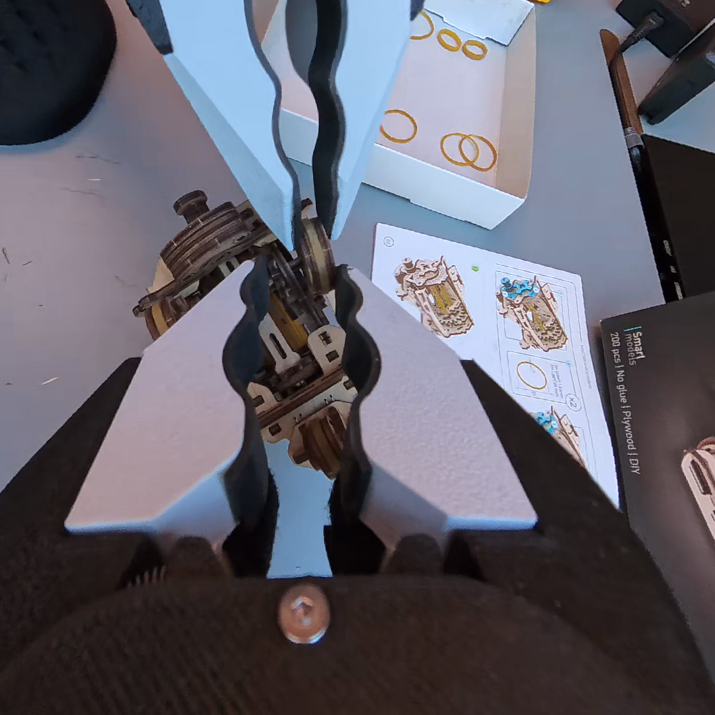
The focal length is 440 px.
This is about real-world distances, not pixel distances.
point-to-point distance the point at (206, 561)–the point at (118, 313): 174 millimeters
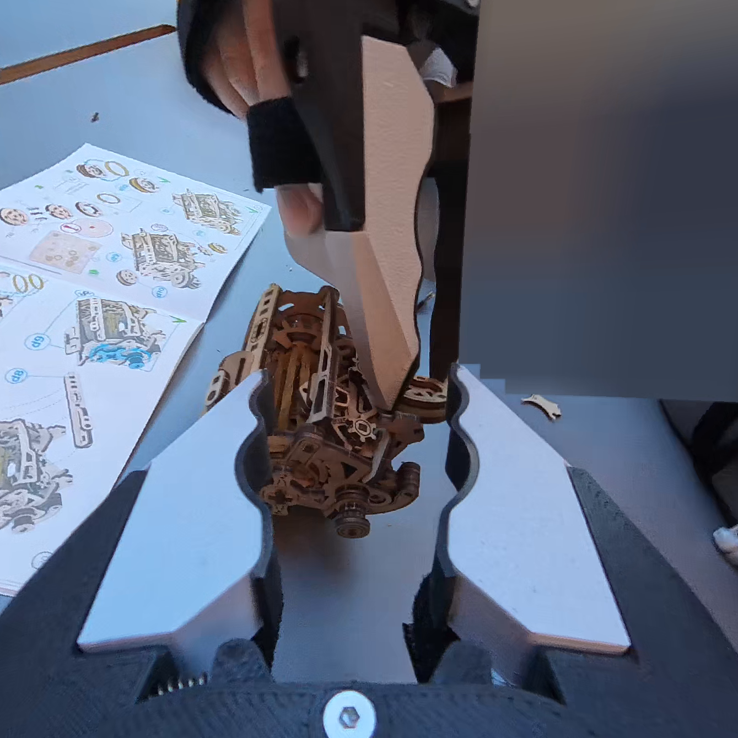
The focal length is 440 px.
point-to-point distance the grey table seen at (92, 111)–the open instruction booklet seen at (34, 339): 276 millimeters
